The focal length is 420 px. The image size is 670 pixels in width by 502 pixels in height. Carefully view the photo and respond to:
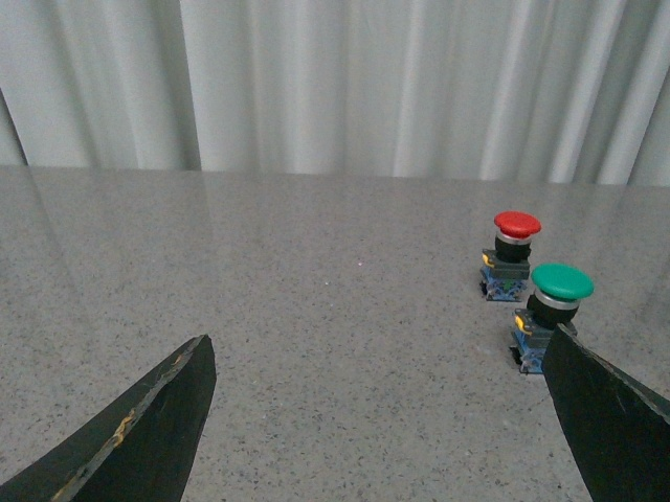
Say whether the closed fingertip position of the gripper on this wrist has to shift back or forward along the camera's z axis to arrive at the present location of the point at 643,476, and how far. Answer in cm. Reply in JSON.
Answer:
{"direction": "back", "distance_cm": 3.0}

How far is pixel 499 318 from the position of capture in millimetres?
359

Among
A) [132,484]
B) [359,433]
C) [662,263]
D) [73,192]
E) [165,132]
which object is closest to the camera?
[132,484]

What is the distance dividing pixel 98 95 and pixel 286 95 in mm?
298

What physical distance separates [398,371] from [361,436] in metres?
0.06

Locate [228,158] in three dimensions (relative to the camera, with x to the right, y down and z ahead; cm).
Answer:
(-17.5, -16.3, 68.8)

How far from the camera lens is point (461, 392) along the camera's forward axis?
28.5 centimetres

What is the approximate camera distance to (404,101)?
2.051 ft

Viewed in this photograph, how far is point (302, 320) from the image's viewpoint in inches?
13.84

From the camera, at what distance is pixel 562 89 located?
2.039 ft

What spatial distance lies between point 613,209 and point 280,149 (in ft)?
1.66

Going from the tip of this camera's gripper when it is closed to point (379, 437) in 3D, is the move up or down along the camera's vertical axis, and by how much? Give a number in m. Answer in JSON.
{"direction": "down", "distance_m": 0.091}

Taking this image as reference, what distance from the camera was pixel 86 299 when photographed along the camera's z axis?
1.228ft

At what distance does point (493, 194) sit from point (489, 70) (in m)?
0.18

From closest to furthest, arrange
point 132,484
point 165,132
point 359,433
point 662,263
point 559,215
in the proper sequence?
point 132,484, point 359,433, point 662,263, point 559,215, point 165,132

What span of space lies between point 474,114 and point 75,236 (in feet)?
1.89

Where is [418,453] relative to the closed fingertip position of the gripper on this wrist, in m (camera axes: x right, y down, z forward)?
(0.039, 0.096, 0.141)

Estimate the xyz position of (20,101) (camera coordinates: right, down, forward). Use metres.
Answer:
(-0.489, -0.242, 0.644)

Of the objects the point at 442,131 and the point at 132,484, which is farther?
the point at 442,131

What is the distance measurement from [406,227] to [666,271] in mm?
277

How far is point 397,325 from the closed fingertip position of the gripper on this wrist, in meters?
0.25

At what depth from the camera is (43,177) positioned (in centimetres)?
66.8

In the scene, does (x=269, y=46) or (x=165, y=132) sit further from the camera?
(x=165, y=132)

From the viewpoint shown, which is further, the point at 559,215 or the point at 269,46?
the point at 269,46

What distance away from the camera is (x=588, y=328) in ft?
1.14

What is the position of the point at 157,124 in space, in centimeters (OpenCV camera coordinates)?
(-28.1, -21.0, 66.0)

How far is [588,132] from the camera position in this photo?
648 millimetres
